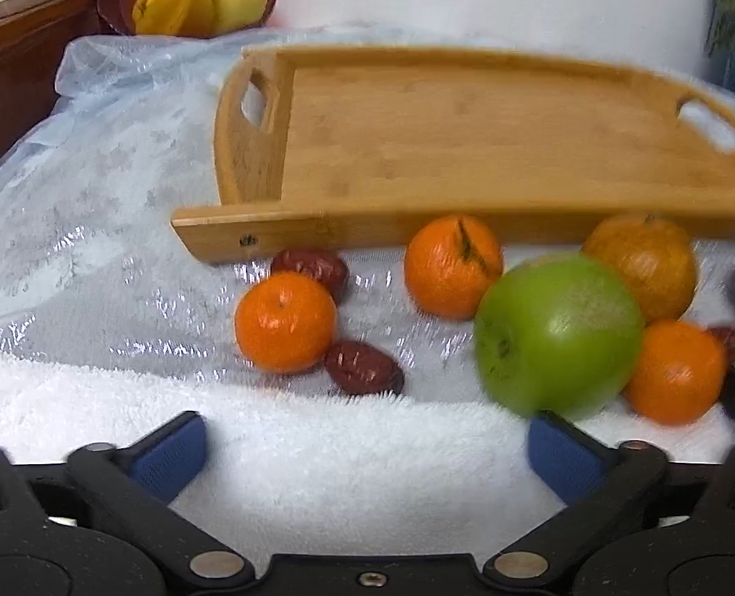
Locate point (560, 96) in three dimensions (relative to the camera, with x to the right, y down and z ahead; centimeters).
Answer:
(15.6, -16.2, 37.5)

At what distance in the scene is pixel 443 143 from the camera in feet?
0.970

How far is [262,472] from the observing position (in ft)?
0.478

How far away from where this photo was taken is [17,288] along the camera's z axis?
217 mm

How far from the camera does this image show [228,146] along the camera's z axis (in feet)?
0.768

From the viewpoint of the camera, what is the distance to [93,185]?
284mm

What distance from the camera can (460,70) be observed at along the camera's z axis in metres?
0.406

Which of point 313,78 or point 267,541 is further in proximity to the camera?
point 313,78

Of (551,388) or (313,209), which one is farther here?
(313,209)

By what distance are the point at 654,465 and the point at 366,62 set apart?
15.57 inches

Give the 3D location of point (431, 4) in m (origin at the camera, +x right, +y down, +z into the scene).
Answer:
(0.095, -0.435, 0.678)

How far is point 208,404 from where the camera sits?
16.2 centimetres

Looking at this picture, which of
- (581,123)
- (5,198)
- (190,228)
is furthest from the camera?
(581,123)

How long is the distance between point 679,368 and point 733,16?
75.9cm

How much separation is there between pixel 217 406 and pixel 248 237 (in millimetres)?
80

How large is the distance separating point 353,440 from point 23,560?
109 millimetres

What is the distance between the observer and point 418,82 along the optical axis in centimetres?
37.5

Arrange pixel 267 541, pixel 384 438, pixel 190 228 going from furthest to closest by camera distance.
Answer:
pixel 190 228 > pixel 384 438 > pixel 267 541

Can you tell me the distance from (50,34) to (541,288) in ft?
1.793

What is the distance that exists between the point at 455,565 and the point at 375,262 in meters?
0.169

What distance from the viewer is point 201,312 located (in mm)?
205

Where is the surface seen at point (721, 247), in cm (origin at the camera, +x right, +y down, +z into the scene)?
(19.9, -2.8, 24.2)

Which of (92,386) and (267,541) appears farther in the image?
(92,386)
